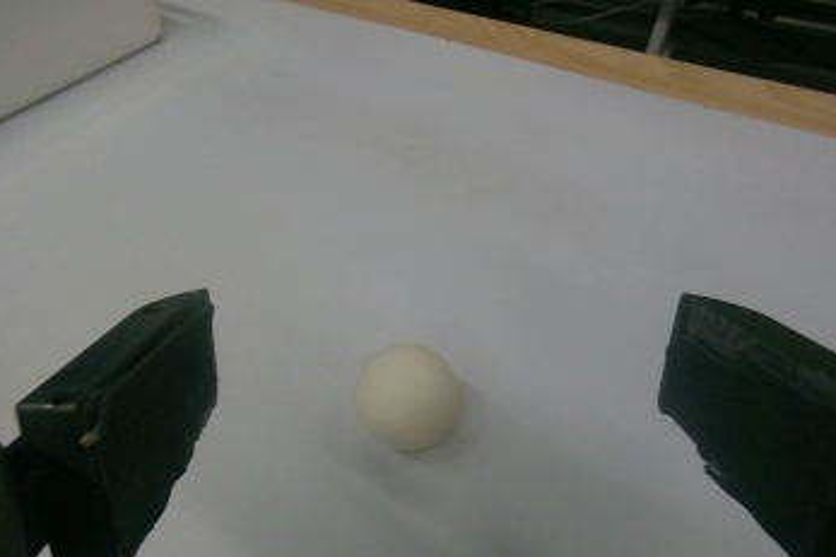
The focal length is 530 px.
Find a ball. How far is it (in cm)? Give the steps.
Pixel: (405, 399)
Edge pixels: (355, 399), (463, 399)
Size in the image = 463 - 355 = 108 px
Actual size ≈ 4.1 cm
Distance from the camera = focal length × actual size / size in the image = 530 × 4.1 / 108 = 20.1 cm
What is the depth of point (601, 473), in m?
0.199
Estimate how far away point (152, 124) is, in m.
0.373
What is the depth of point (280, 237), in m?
0.290
